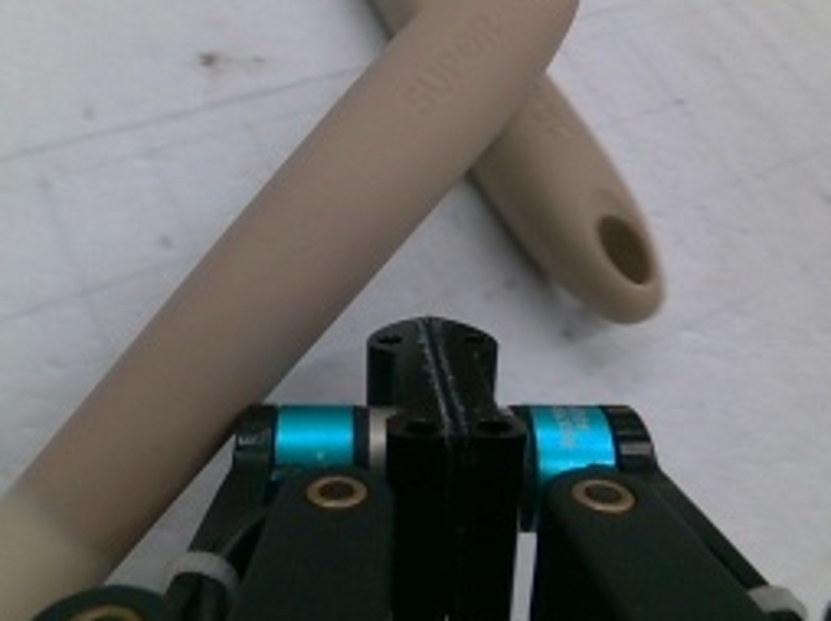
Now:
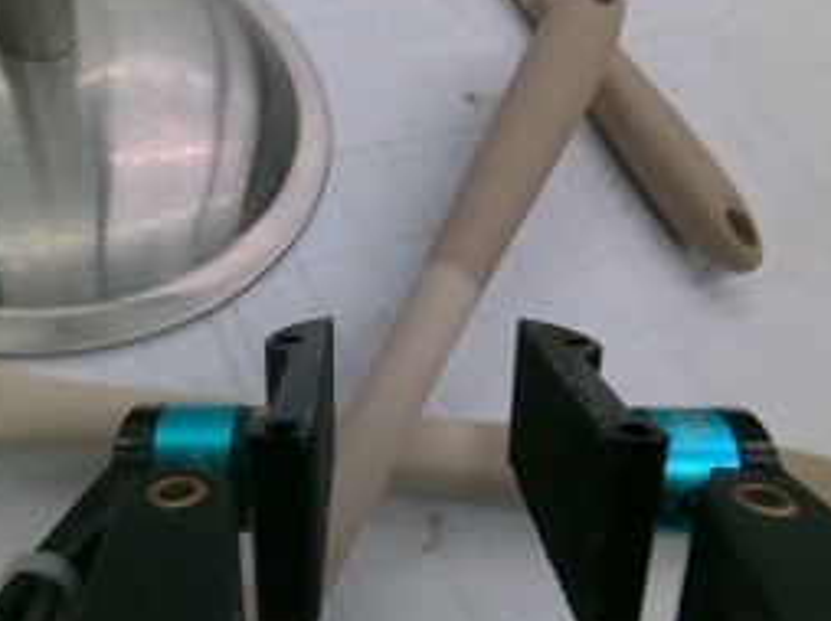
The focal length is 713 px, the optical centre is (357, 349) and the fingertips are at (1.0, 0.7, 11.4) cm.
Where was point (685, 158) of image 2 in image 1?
[536, 134]
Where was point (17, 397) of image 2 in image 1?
out of view
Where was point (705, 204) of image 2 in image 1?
[563, 209]
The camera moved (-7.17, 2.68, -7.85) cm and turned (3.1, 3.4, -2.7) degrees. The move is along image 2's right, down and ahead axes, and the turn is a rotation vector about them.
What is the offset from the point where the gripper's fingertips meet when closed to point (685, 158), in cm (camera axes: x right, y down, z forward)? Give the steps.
In image 1: (536, 134)
Lens distortion: small
Without the rotation = (536, 134) rotated by (-3.1, -3.4, 2.7) degrees = (498, 185)
Shift in x = 498 - 685 = -187 px
Pixels from centre = 498 - 357 = 141 px
Depth = (focal length * move right - pixels from centre * move ahead) / shift = (713 * (-7.17) - 141 * (-7.85)) / (-187) = (-5112.21 - (-1106.85)) / (-187) = -4005.36 / (-187) = 21.4 cm
Right of the camera = (x - centre x) * depth / focal length = (685 - 357) * 21.4 / 713 = 9.8 cm
Down from the camera = (y - centre y) * depth / focal length = (158 - 349) * 21.4 / 713 = -5.7 cm
Offset = (right, down, depth) - fingertips = (9.8, -5.7, 21.4) - (1.0, 0.7, 11.4) = (8.8, -6.4, 10.0) cm
If I closed now, would that point be between the fingertips? no
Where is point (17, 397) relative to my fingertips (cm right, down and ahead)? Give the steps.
In image 1: out of view, so can't triangulate
Depth by eye: about 13.4 cm
Right of the camera = (x - centre x) * depth / focal length = (17 - 357) * 13.4 / 713 = -6.4 cm
Down from the camera = (y - centre y) * depth / focal length = (397 - 349) * 13.4 / 713 = 0.9 cm
Offset = (right, down, depth) - fingertips = (-6.4, 0.9, 13.4) - (1.0, 0.7, 11.4) = (-7.4, 0.2, 2.0) cm
If I closed now, would that point be between the fingertips? no
